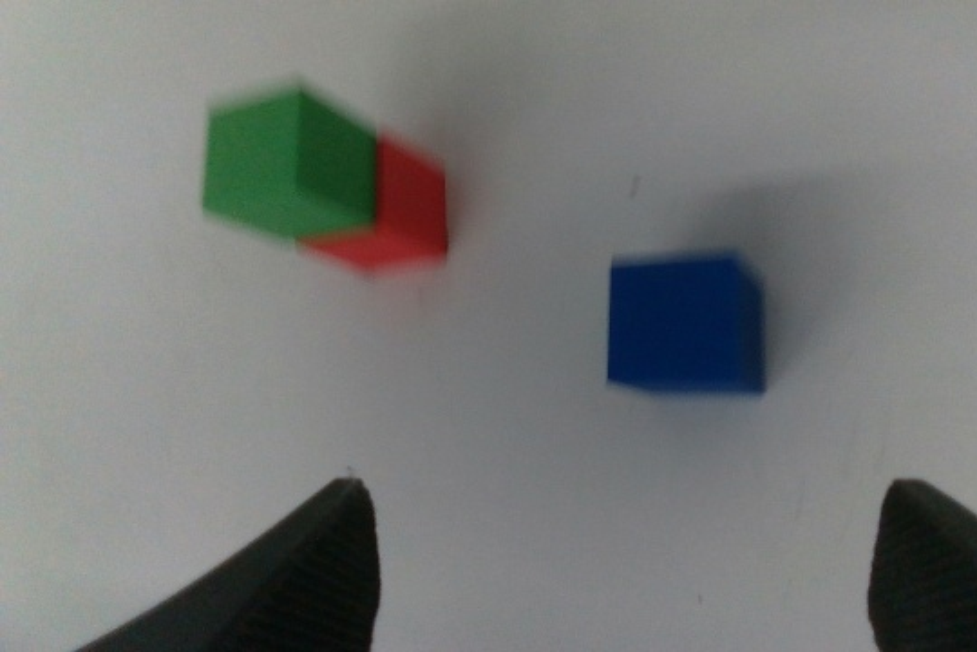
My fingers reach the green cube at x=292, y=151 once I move 5 inches left, 1 inch up and 8 inches forward.
